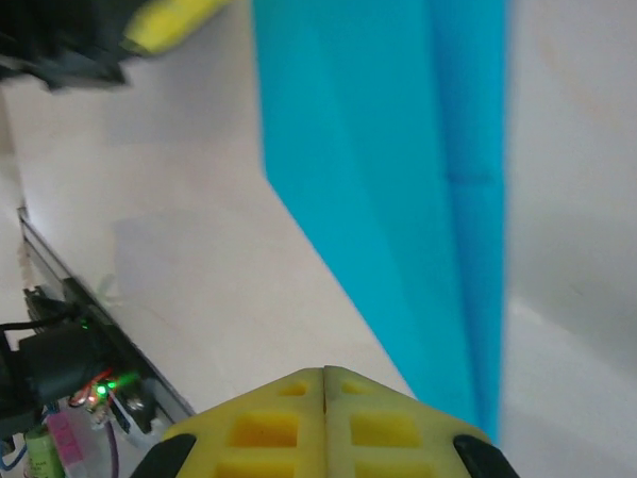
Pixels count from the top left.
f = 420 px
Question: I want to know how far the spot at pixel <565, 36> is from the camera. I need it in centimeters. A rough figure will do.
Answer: About 9 centimeters.

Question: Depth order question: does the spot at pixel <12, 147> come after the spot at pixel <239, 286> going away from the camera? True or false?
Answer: true

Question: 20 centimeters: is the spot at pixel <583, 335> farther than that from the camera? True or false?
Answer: false

